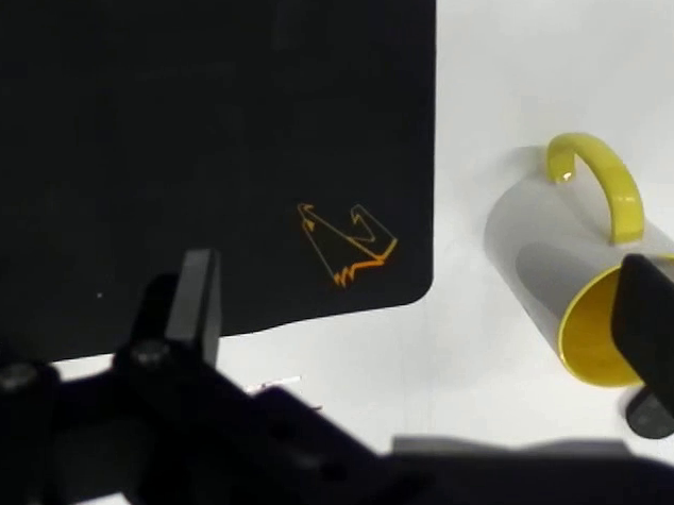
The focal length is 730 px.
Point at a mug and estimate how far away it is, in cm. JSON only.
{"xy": [559, 249], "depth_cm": 36.8}
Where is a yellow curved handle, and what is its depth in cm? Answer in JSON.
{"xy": [573, 145], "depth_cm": 37.6}
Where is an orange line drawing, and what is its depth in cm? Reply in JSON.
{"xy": [347, 251], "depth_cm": 43.1}
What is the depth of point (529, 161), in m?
0.419
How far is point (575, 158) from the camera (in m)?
0.416
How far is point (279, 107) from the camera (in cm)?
38.5
